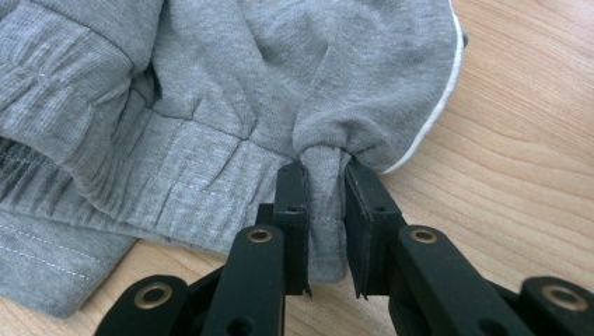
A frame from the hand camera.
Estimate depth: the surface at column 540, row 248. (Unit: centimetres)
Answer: 11.4
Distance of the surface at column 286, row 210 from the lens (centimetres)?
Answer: 7.4
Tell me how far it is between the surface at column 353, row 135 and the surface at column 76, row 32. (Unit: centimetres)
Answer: 8.9
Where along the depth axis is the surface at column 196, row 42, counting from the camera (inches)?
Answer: 4.6
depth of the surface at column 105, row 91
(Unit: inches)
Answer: 3.8
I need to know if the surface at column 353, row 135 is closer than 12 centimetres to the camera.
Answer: Yes.
